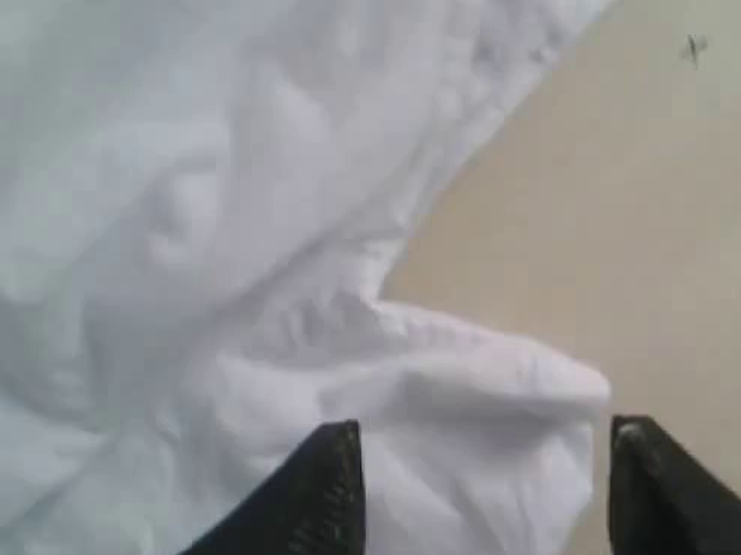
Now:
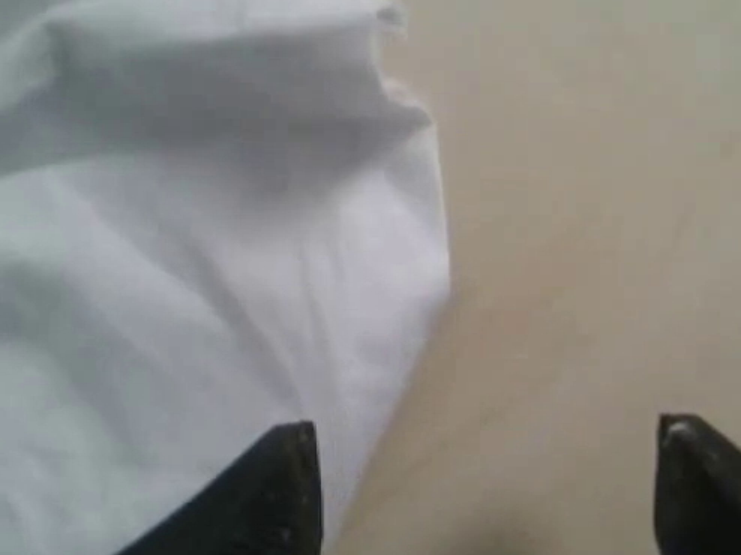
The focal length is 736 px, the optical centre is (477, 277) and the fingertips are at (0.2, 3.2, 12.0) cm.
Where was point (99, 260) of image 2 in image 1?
[395, 486]
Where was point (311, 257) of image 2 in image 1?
[522, 486]
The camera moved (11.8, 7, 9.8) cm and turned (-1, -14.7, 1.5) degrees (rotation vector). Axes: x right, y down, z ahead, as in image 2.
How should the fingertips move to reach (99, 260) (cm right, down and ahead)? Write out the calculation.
Match in image 1: (395, 486)
Lens distortion: small
Corrected for the turn = (395, 486) rotated by (1, 14.7, -1.5) degrees = (590, 473)
Disparity in x = 590 - 99 = 491 px
Pixels from centre = 590 - 477 = 113 px
Depth = (focal length × move right - pixels from centre × move ahead) / disparity = (736 × 11.8 - 113 × 9.8) / 491 = (8684.8 - 1107.4) / 491 = 7577.4 / 491 = 15.4 cm
Right of the camera = (x - centre x) × depth / focal length = (99 - 477) × 15.4 / 736 = -7.9 cm
Down from the camera = (y - centre y) × depth / focal length = (260 - 277) × 15.4 / 736 = -0.4 cm
From the fingertips = (right, down, depth) - fingertips = (-7.9, -0.4, 15.4) - (0.2, 3.2, 12.0) = (-8.1, -3.6, 3.4) cm
Between the fingers? no
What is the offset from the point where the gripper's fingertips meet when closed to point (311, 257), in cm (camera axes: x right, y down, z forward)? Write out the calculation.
Match in image 1: (522, 486)
Lens distortion: small
Corrected for the turn = (522, 486) rotated by (1, 14.7, -1.5) degrees = (724, 479)
Disparity in x = 724 - 311 = 413 px
Pixels from centre = 724 - 477 = 247 px
Depth = (focal length × move right - pixels from centre × move ahead) / disparity = (736 × 11.8 - 247 × 9.8) / 413 = (8684.8 - 2420.6) / 413 = 6264.2 / 413 = 15.2 cm
Right of the camera = (x - centre x) × depth / focal length = (311 - 477) × 15.2 / 736 = -3.4 cm
Down from the camera = (y - centre y) × depth / focal length = (257 - 277) × 15.2 / 736 = -0.4 cm
From the fingertips = (right, down, depth) - fingertips = (-3.4, -0.4, 15.2) - (0.2, 3.2, 12.0) = (-3.6, -3.6, 3.2) cm
Between the fingers? no
